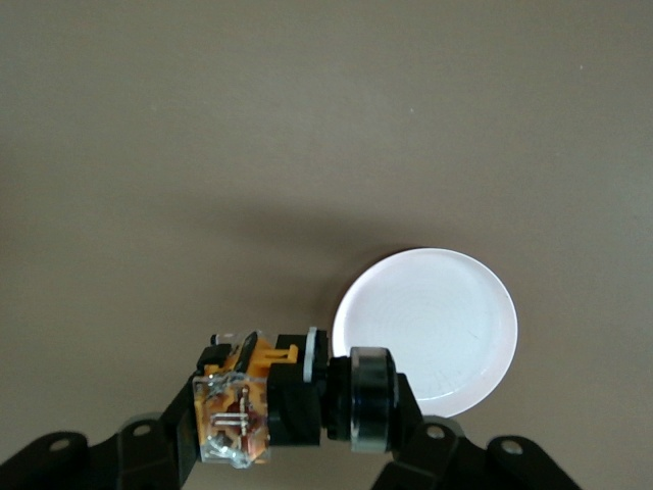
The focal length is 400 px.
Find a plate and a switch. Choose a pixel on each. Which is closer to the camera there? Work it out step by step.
Plate: pixel (440, 323), depth ≈ 40.7 cm
Switch: pixel (291, 399), depth ≈ 12.5 cm
Comparison: 12.5 < 40.7
Closer: switch
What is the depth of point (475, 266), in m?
0.386
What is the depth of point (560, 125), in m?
0.373
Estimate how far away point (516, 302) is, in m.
0.407
